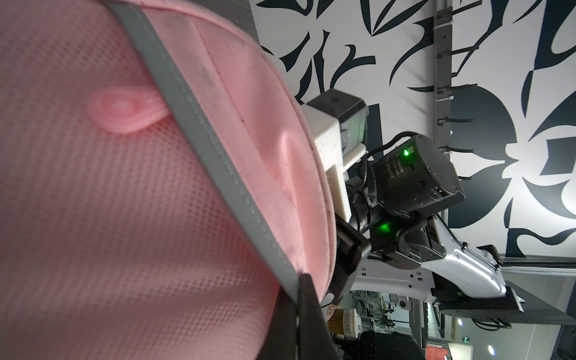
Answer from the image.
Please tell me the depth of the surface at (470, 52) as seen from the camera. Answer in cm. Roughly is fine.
Approx. 48cm
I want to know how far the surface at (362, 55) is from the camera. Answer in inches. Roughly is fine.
Approx. 22in
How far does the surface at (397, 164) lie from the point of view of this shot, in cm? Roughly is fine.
Approx. 17cm
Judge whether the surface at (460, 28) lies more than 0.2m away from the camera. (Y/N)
Y
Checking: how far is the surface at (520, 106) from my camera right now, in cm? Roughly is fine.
Approx. 49cm
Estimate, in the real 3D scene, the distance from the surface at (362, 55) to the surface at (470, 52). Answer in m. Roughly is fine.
Approx. 0.25m
